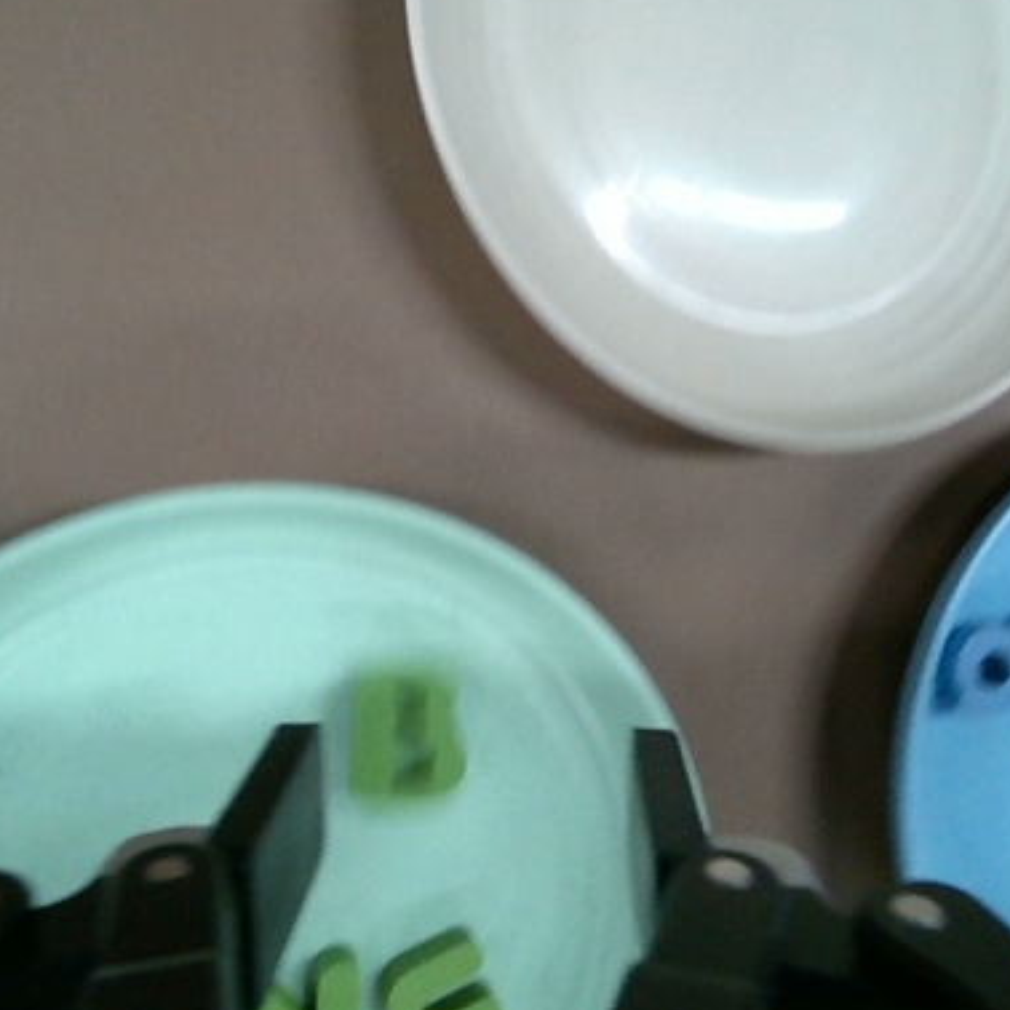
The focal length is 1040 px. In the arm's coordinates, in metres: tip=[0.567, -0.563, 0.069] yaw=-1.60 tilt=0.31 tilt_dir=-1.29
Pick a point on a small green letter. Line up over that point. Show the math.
Small green letter: pixel (439, 1008)
Where the gripper would land: (410, 715)
Gap right in the image ≈ 0.006 m
Gap up in the image ≈ -0.067 m
Image right, in the arm's axes = (cos(yaw), sin(yaw)) = (cos(-1.60), sin(-1.60)) = (-0.029, -1.000)
Image up, in the arm's axes = (-sin(yaw), cos(yaw)) = (1.000, -0.029)
Move = gap right · image right + gap up · image up = 0.006 · (-0.029, -1.000) + (-0.067) · (1.000, -0.029) = (-0.067, -0.004) m
New position = tip + move = (0.567, -0.563) + (-0.067, -0.004) = (0.500, -0.567) m
Distance to move = √((-0.067)² + (-0.004)²) = 0.067 m
Lined up to begin with (within 0.02 m)? 0.067 ≥ 0.02, so no
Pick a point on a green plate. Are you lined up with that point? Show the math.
Green plate: pixel (78, 696)
Where the gripper would land: (410, 715)
Gap right in the image ≈ -0.066 m
Gap up in the image ≈ 0.008 m
Image right, in the arm's axes = (cos(yaw), sin(yaw)) = (cos(-1.60), sin(-1.60)) = (-0.029, -1.000)
Image up, in the arm's axes = (-sin(yaw), cos(yaw)) = (1.000, -0.029)
Move = gap right · image right + gap up · image up = -0.066 · (-0.029, -1.000) + 0.008 · (1.000, -0.029) = (0.010, 0.066) m
New position = tip + move = (0.567, -0.563) + (0.010, 0.066) = (0.577, -0.497) m
Distance to move = √(0.010² + 0.066²) = 0.067 m
Lined up (within 0.02 m)? 0.067 ≥ 0.02, so no
